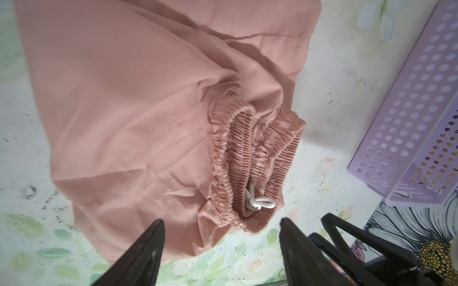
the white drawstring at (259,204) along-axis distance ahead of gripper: 7.6 cm
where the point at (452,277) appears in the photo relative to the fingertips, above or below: Below
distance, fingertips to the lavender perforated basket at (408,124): 36.6 cm
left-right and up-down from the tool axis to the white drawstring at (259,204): Right: 4.4 cm; down: 6.4 cm
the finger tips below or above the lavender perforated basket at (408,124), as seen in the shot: Below
